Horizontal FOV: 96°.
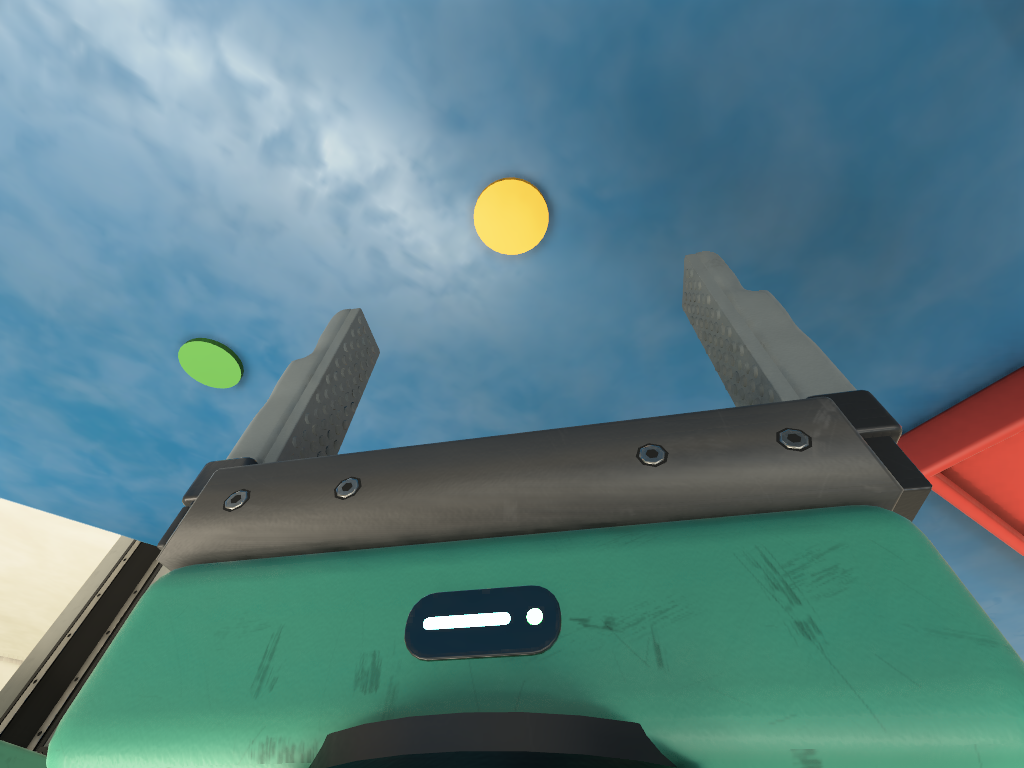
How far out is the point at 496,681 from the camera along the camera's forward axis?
50mm

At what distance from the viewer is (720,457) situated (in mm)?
69

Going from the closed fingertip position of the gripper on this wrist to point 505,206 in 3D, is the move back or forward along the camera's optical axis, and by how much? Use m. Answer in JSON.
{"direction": "forward", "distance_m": 0.079}

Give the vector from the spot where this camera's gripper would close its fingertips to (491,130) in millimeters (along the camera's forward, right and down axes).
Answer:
(61, -13, -96)

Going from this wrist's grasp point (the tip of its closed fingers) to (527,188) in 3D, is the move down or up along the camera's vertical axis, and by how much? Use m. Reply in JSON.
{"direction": "up", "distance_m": 0.073}

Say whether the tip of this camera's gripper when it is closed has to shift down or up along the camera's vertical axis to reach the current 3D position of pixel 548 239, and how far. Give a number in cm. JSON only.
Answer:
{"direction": "up", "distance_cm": 5.3}

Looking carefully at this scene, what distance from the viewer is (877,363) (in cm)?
30.4

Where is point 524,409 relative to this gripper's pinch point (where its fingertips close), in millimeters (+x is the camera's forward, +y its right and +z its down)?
(174, 6, 46)

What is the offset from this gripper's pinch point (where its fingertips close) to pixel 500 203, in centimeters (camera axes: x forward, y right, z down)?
(7.8, -0.9, -6.7)

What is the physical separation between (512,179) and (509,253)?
39mm

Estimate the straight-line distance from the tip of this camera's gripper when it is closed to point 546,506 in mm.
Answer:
105

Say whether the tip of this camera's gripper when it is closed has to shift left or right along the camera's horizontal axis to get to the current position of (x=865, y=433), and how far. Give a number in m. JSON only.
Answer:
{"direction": "right", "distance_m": 0.060}

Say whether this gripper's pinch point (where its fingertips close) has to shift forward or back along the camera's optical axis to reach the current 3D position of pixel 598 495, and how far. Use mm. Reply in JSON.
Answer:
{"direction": "back", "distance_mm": 95}

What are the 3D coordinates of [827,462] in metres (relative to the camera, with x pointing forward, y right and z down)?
(0.065, 0.044, 0.011)

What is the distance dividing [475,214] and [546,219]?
38 mm

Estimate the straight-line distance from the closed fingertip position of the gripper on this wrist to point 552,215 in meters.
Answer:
0.108

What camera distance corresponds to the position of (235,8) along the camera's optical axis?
0.196 meters

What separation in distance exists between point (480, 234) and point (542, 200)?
0.124 feet

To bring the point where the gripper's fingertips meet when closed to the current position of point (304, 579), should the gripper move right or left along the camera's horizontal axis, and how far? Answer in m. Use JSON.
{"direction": "left", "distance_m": 0.032}

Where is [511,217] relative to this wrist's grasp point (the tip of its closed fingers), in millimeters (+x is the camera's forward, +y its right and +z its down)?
(83, -3, -62)
